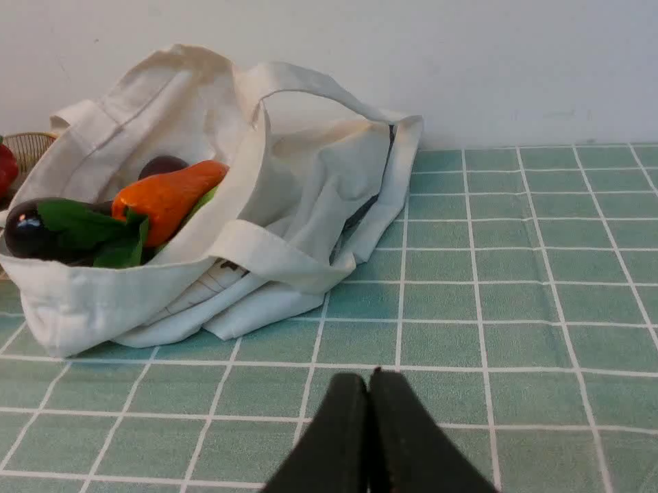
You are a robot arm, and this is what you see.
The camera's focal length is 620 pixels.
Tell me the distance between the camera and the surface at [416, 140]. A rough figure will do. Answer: 481 mm.
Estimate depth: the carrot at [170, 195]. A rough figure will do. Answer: 417 mm.
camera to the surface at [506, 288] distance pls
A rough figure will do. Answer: 404 mm.
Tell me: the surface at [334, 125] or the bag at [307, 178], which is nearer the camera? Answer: The bag at [307, 178].
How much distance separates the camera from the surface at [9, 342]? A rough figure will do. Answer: 389 mm.
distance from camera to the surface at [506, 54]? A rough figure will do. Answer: 512 mm.
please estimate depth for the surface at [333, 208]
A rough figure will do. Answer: 423 mm.
